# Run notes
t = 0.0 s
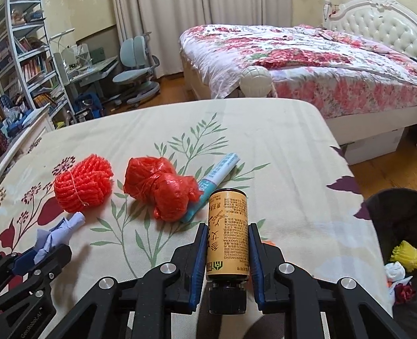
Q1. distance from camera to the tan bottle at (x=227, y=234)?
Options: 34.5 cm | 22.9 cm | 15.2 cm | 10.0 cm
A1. 10.0 cm

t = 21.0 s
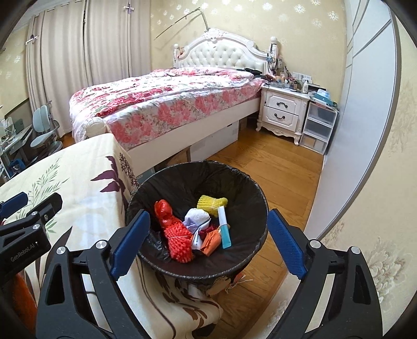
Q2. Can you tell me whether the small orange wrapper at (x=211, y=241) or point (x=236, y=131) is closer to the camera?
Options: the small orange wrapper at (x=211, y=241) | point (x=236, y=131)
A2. the small orange wrapper at (x=211, y=241)

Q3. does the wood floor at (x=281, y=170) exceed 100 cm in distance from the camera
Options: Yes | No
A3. Yes

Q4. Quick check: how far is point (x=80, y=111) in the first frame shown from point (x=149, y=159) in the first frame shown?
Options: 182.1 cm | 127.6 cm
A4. 182.1 cm

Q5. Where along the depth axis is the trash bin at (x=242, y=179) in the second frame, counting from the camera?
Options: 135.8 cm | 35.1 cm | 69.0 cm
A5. 35.1 cm

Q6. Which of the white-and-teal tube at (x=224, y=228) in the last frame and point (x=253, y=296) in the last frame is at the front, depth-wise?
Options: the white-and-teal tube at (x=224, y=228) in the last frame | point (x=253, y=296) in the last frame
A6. the white-and-teal tube at (x=224, y=228) in the last frame

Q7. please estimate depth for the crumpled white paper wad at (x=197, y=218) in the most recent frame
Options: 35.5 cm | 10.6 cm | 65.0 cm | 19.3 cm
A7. 35.5 cm

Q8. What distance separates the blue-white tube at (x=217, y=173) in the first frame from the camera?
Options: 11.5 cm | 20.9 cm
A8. 20.9 cm

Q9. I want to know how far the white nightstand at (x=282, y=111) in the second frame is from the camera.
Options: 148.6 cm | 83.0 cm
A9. 148.6 cm

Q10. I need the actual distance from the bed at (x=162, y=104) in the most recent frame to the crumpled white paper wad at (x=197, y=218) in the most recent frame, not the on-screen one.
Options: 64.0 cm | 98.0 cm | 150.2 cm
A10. 64.0 cm

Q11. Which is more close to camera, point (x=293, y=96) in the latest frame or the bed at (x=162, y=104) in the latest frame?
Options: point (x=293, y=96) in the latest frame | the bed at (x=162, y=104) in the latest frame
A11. the bed at (x=162, y=104) in the latest frame

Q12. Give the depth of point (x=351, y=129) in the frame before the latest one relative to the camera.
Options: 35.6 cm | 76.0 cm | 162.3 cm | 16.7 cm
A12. 76.0 cm

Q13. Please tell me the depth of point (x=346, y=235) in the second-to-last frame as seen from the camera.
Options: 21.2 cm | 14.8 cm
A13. 14.8 cm

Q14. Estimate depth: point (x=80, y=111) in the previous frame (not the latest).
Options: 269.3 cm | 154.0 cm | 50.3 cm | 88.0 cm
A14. 154.0 cm

